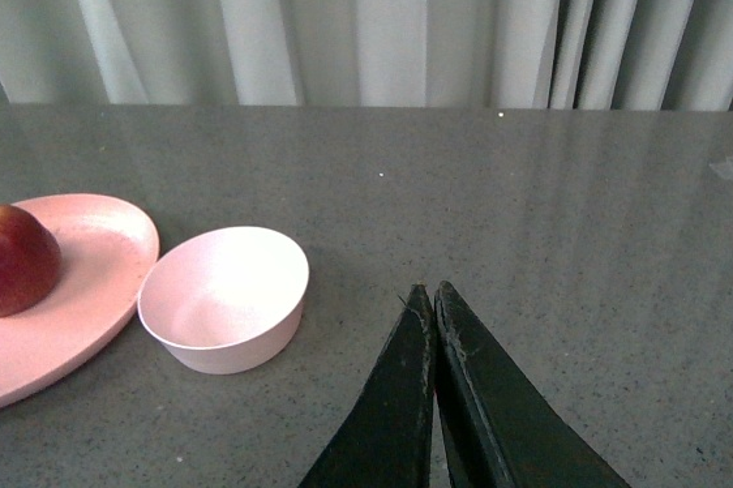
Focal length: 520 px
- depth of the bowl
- Close to 410 millimeters.
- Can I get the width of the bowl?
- 118 millimeters or so.
